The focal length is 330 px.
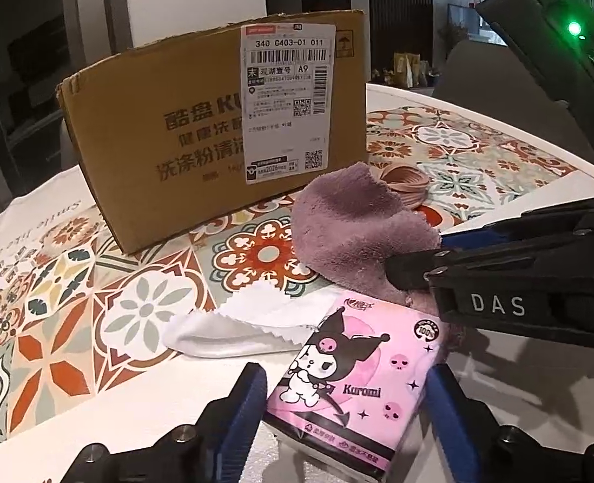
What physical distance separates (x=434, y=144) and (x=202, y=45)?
0.904ft

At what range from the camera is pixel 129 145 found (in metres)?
0.20

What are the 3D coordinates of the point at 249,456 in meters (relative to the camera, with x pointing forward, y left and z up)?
(0.116, 0.023, -0.087)

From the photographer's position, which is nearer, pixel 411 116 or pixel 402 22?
pixel 411 116

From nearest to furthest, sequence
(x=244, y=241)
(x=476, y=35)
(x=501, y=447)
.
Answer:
1. (x=501, y=447)
2. (x=244, y=241)
3. (x=476, y=35)

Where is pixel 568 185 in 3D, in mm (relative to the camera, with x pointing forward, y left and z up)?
(262, -279, 71)

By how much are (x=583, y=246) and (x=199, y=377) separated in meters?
0.17

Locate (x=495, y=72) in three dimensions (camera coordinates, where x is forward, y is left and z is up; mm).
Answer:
(462, -333, 317)

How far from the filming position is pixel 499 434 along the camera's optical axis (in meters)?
0.06

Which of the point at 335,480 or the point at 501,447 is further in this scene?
the point at 335,480

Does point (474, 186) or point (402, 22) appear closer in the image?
point (474, 186)

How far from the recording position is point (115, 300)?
209 millimetres

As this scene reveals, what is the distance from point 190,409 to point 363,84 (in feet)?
0.86

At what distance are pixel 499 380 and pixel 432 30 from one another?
10.197ft

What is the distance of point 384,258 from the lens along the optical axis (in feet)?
0.54

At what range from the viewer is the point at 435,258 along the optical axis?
0.12m

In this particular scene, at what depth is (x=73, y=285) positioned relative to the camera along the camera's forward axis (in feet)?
0.77

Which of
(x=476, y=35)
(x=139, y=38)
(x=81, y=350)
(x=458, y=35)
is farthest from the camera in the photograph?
(x=476, y=35)

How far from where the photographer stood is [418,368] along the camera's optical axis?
11.0cm

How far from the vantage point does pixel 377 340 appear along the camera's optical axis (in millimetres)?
121

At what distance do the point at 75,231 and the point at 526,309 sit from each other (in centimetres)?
39.5

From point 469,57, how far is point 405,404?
2.126 ft

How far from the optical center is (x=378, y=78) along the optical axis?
232.7cm
